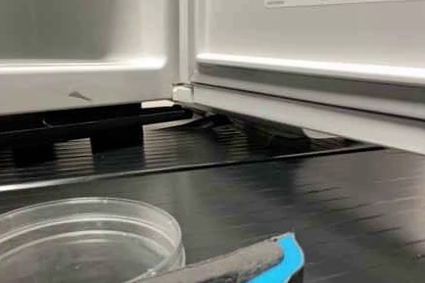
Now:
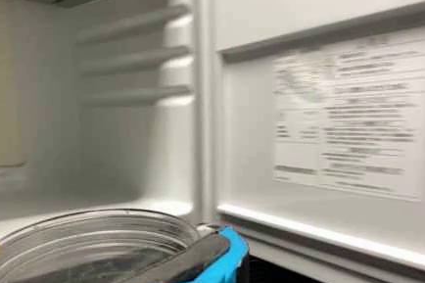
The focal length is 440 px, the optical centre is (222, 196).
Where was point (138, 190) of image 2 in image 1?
[103, 46]
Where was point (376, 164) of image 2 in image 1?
out of view
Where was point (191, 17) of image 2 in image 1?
out of view
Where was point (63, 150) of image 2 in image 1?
[16, 1]
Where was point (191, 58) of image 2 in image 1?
out of view
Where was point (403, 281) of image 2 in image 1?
[422, 109]
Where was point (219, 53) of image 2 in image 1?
out of view
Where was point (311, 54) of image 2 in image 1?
out of view
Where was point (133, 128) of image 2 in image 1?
out of view
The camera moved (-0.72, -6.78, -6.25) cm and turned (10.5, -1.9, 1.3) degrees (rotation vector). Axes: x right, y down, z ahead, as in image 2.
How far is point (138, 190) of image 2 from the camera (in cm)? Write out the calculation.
Same point in image 1: (103, 46)
Lens distortion: small
With the camera's turn undone = (103, 46) rotated by (-10.5, 1.9, -1.3) degrees = (121, 135)
Parallax in y = 135 - 190 = -55 px
Pixels from centre = 135 - 196 = -61 px
Depth = (focal length × move down - pixels from centre × move ahead) / parallax = (440 × (-6.78) - (-61) × (-6.25)) / (-55) = (-2983.2 - 381.25) / (-55) = -3364.45 / (-55) = 61.2 cm
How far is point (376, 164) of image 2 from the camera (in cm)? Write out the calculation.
Same point in image 1: out of view, so can't triangulate
Estimated depth ≈ 33.2 cm
